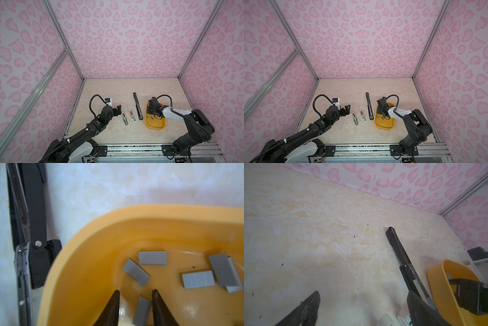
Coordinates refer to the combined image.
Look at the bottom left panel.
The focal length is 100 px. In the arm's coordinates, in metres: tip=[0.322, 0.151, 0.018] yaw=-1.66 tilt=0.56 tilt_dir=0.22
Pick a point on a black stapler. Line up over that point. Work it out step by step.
Black stapler: pixel (36, 258)
Going straight down, the gripper lands at: (135, 292)
Error right in the picture ≈ -0.098 m
Error up in the picture ≈ 0.033 m
Picture right, in the arm's axes = (cos(yaw), sin(yaw)) = (cos(-1.66), sin(-1.66)) = (-0.089, -0.996)
Picture up, in the arm's axes = (-sin(yaw), cos(yaw)) = (0.996, -0.089)
Move = error right × picture right + error up × picture up = -0.098 × (-0.089, -0.996) + 0.033 × (0.996, -0.089) = (0.042, 0.095) m
Goal = tip + move = (0.322, 0.151) + (0.042, 0.095) = (0.364, 0.246) m
Length of the move = √(0.042² + 0.095²) = 0.104 m
Lined up to begin with (within 0.02 m)? 0.104 ≥ 0.02, so no
